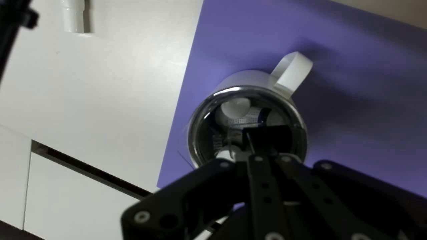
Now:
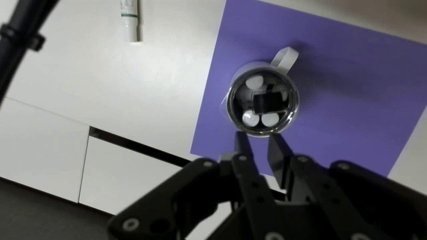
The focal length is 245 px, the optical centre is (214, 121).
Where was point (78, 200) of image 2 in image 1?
[22, 226]
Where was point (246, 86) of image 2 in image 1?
[223, 113]
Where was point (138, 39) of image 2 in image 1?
[86, 29]
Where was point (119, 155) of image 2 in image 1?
[69, 179]
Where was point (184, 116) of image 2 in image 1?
[150, 136]
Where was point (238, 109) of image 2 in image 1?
[208, 148]
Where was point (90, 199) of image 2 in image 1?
[36, 227]
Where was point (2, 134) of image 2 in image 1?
out of view
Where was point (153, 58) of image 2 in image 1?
[109, 57]
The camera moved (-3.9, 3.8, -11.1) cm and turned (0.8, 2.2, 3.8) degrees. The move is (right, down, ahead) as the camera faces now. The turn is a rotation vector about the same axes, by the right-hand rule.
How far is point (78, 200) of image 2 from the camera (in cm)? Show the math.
Same point in image 1: (22, 226)
Lens distortion: small
With the camera's turn undone = (22, 226) rotated by (-0.8, -2.2, -3.8) degrees = (13, 247)
Shift in x = 13 - 78 = -65 px
Pixels from centre = 13 - 214 = -201 px
Depth = (focal length * move right - pixels from centre * move ahead) / shift = (245 * (-3.9) - (-201) * (-11.1)) / (-65) = (-955.5 - 2231.1) / (-65) = -3186.6 / (-65) = 49.0 cm
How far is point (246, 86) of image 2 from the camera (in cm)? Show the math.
Same point in image 1: (223, 113)
Lens distortion: small
With the camera's turn undone = (223, 113) rotated by (-0.8, -2.2, -3.8) degrees = (213, 116)
Shift in x = 213 - 246 = -33 px
Pixels from centre = 213 - 214 = -1 px
Depth = (focal length * move right - pixels from centre * move ahead) / shift = (245 * (-3.9) - (-1) * (-11.1)) / (-33) = (-955.5 - 11.1) / (-33) = -966.6 / (-33) = 29.3 cm
